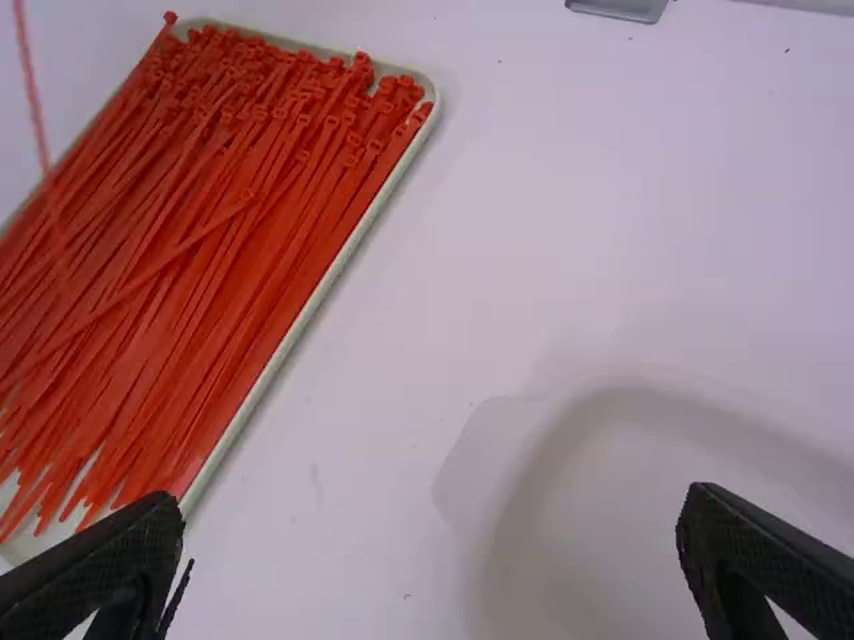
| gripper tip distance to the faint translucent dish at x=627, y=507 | 17.1 cm |
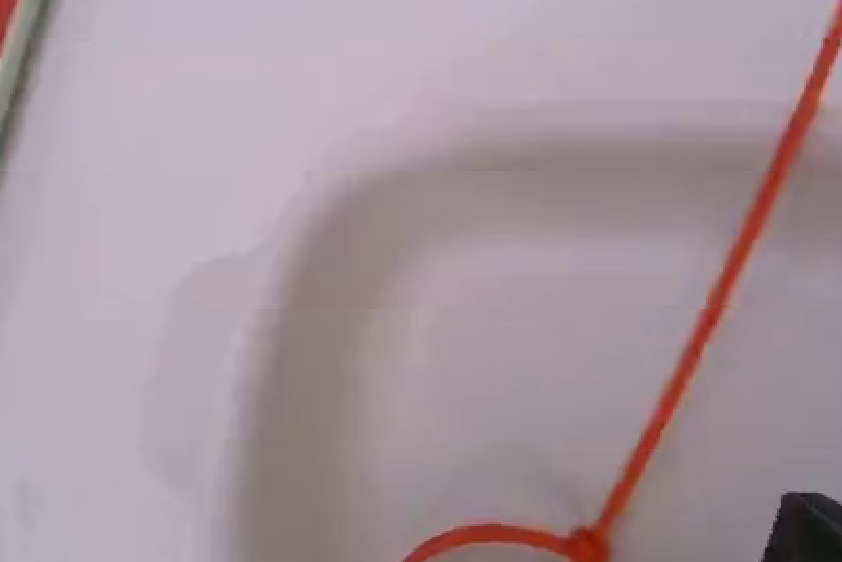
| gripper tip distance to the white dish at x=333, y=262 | 12.4 cm |
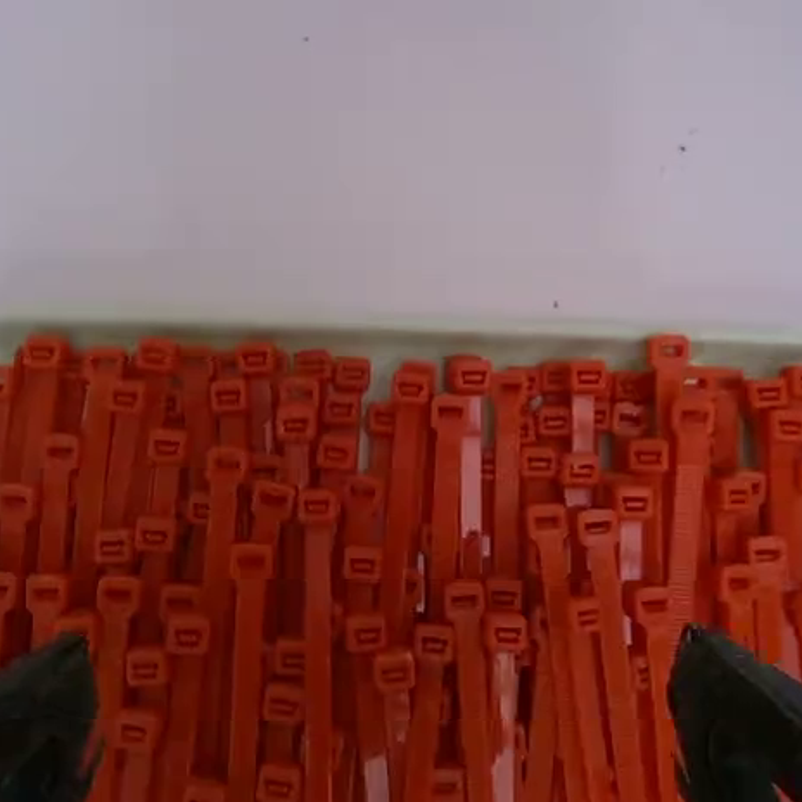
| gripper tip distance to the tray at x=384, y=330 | 9.5 cm |
